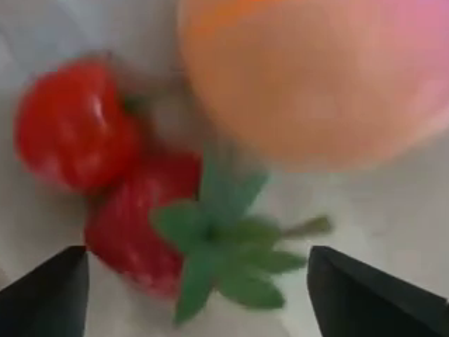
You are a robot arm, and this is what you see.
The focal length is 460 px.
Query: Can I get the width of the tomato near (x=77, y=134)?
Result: 2.3 cm
